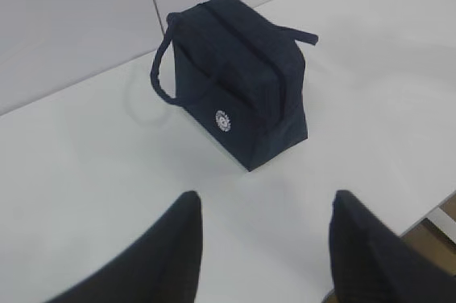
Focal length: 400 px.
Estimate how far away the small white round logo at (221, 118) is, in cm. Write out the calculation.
Physical size ≈ 3.3 cm
Endpoints: (218, 111), (228, 131)
Size in pixels = √((228 − 218)² + (131 − 111)²) = 22 px
Distance from the camera = focal length × physical size / size in pixels = 400 × 3.3 / 22 = 60.0 cm
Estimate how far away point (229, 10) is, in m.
0.563
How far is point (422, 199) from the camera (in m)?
0.561
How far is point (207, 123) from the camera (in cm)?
62.5
